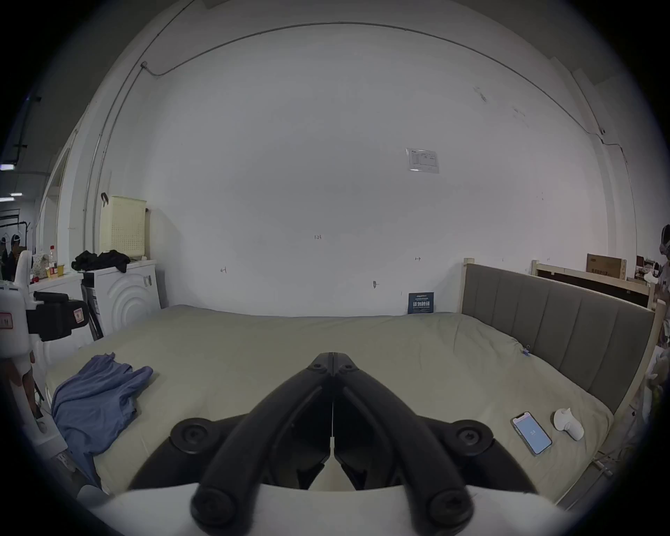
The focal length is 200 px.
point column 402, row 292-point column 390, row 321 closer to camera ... point column 390, row 321
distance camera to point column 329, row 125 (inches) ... 41.9
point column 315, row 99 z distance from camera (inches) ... 40.8
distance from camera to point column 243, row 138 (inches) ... 42.5
